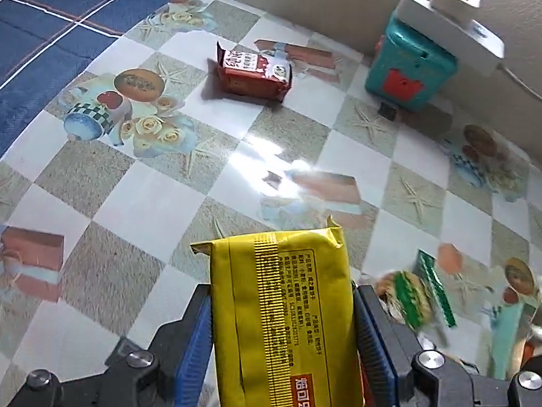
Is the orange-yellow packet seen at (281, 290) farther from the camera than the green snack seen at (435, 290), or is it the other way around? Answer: The farther one is the green snack.
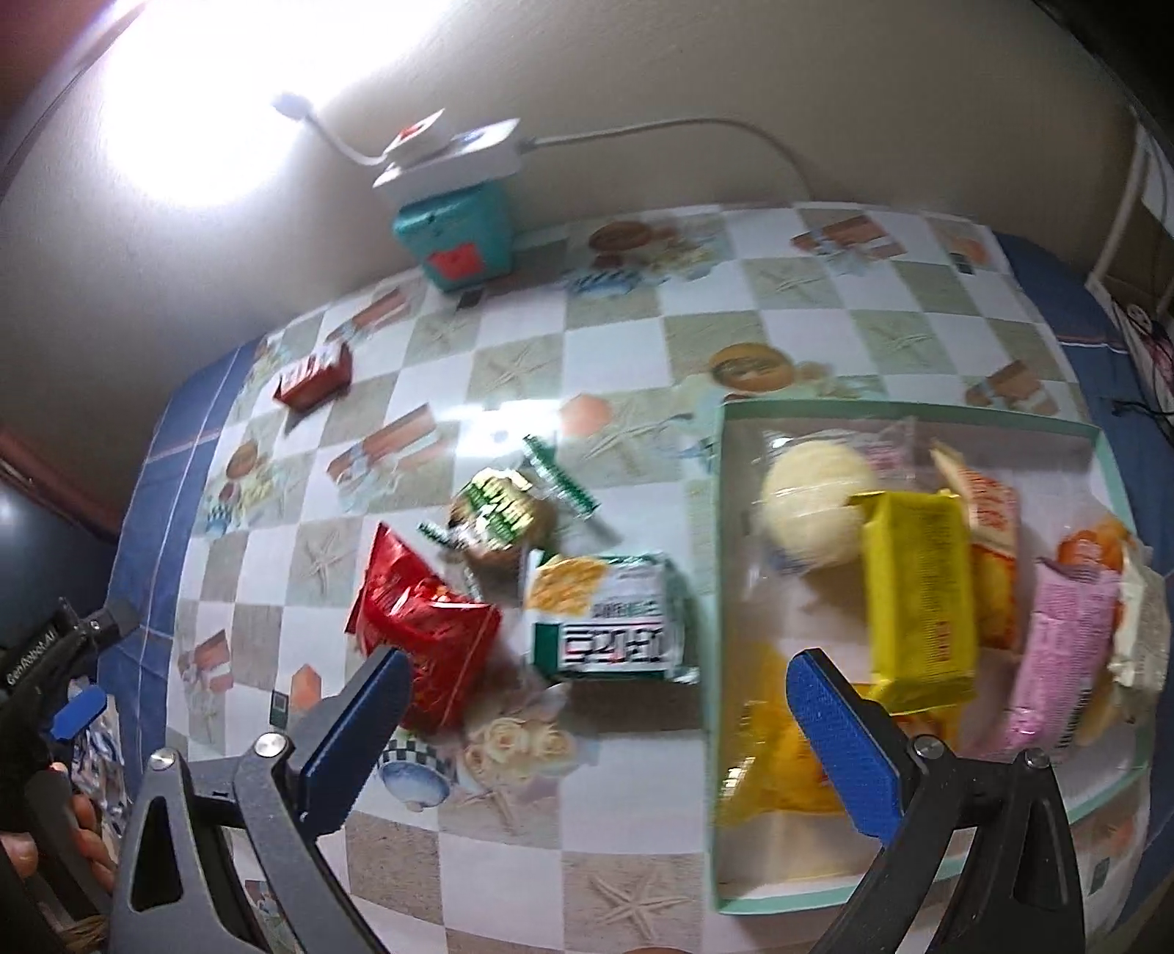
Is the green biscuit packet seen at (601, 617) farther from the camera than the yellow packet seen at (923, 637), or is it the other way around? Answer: The farther one is the green biscuit packet.
